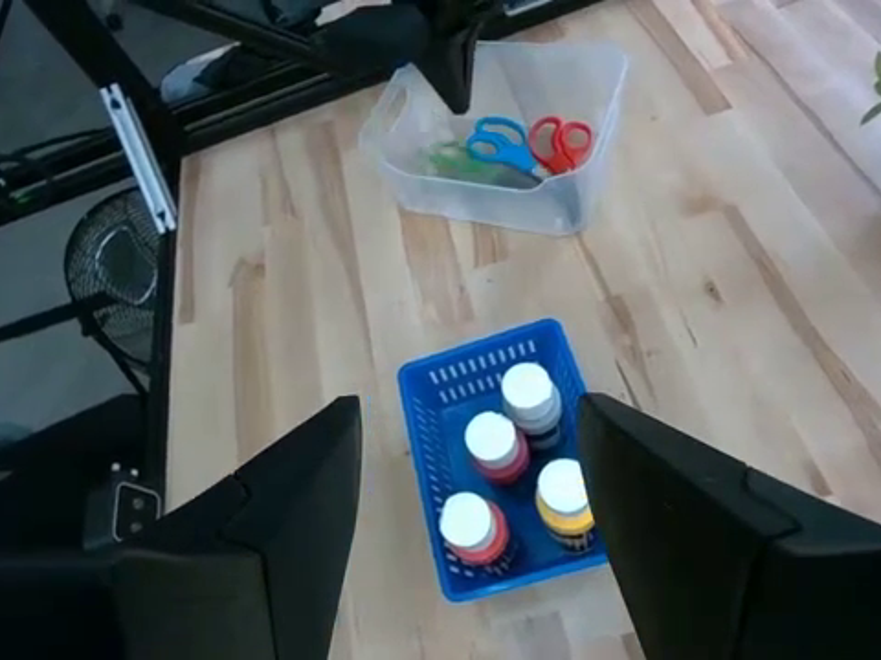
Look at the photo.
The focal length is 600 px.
Which is the more distant of the bottle at (x=533, y=406) and the blue scissors?
The blue scissors.
open gripper how much for the blue scissors?
2.2 inches.
distance the blue scissors at (x=496, y=145) and the bottle at (x=533, y=406)
12.1 inches.
please estimate depth for the white cap at (x=562, y=479)
11.7 inches.
